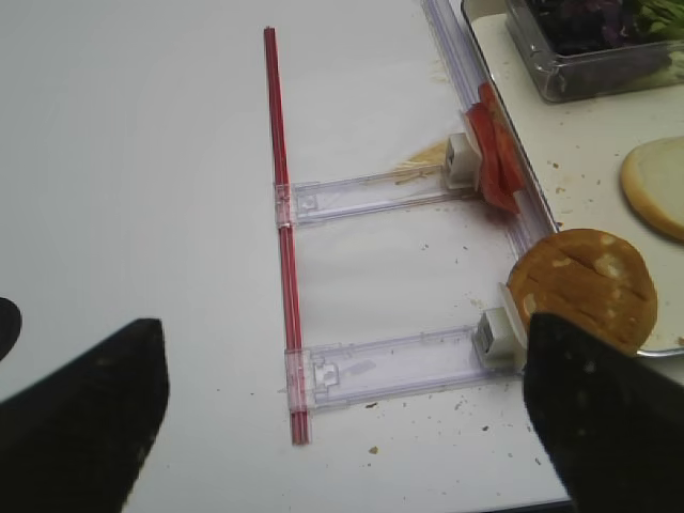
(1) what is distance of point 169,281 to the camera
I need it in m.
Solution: Roughly 0.332 m
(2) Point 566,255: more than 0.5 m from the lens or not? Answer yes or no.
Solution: No
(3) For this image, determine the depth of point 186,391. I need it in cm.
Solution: Roughly 29.7 cm
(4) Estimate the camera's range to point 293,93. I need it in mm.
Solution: Roughly 409 mm
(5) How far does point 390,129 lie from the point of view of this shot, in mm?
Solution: Roughly 384 mm
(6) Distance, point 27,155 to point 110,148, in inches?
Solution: Roughly 2.4 in
